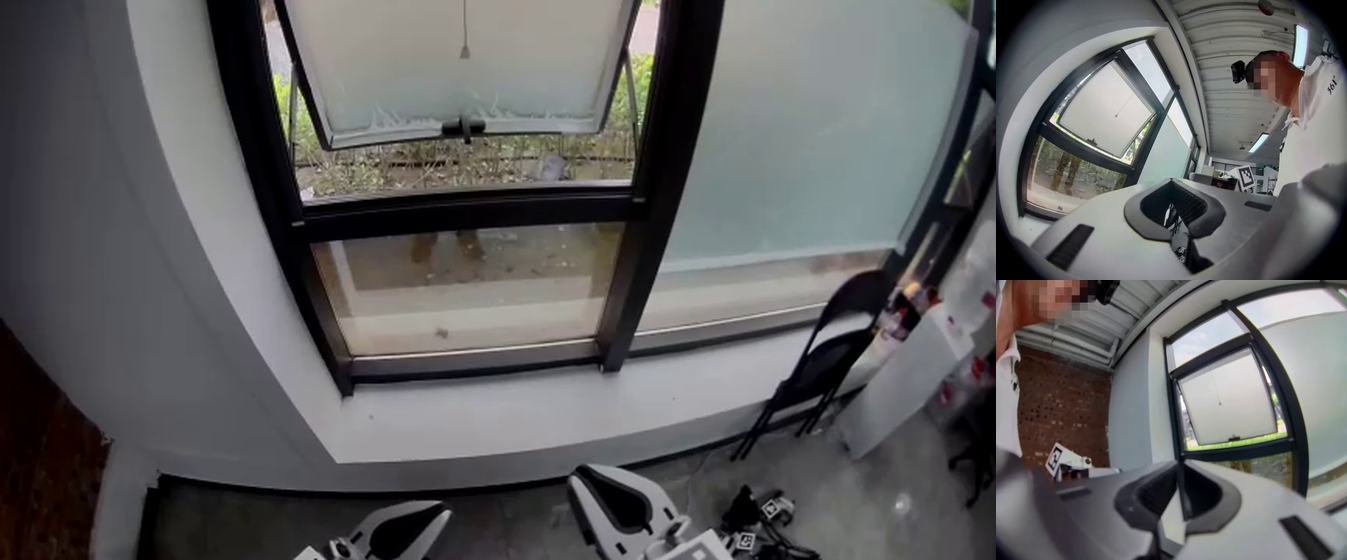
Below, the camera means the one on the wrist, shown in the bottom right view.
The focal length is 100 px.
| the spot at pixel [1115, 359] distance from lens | 60.8 inches. |
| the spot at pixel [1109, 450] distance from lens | 54.1 inches. |
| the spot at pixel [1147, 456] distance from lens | 28.8 inches. |
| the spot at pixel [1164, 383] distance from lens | 39.1 inches. |
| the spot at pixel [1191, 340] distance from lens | 41.0 inches. |
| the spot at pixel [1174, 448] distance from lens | 35.0 inches. |
